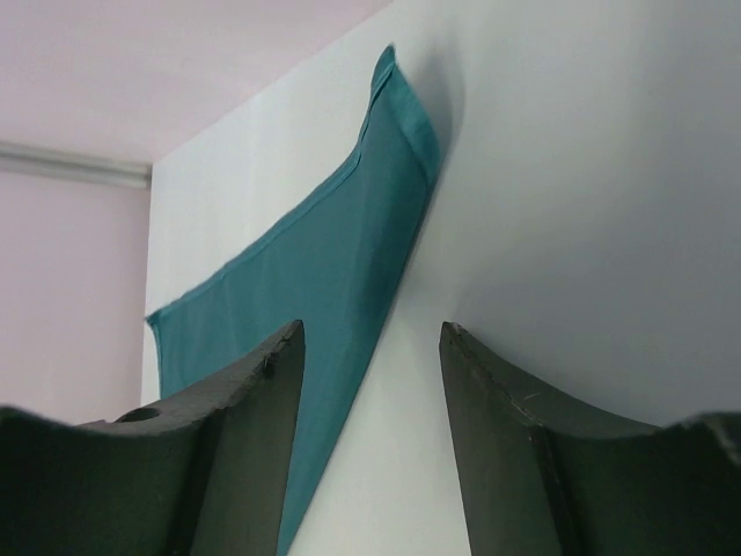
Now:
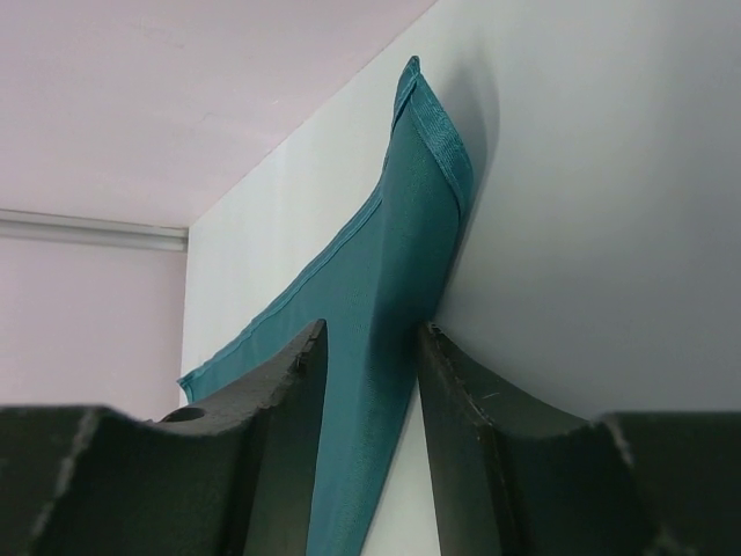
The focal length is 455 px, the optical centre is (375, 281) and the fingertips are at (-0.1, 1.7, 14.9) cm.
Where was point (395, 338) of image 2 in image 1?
[367, 292]
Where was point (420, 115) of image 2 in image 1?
[395, 101]
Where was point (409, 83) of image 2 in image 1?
[385, 71]
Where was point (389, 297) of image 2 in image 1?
[366, 260]
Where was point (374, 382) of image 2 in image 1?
[350, 331]
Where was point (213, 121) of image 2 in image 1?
[192, 69]
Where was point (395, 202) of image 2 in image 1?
[372, 176]
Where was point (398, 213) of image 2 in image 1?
[375, 187]
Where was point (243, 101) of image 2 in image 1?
[225, 54]
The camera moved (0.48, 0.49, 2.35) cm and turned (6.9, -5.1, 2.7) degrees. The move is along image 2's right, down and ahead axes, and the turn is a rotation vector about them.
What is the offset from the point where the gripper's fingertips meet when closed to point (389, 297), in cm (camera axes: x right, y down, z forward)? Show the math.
Same point in image 1: (366, 260)
Lens distortion: too large to triangulate
Depth by eye ~ 14.6 cm
Right of the camera = (x - centre x) * depth / focal length = (389 - 375) * 14.6 / 455 = 0.4 cm
Down from the camera = (y - centre y) * depth / focal length = (297 - 281) * 14.6 / 455 = 0.5 cm
Offset = (right, down, depth) - fingertips = (0.4, 0.5, 14.6) - (-0.1, 1.7, 14.9) = (0.5, -1.2, -0.3) cm
Would the fingertips close on that exact spot? maybe
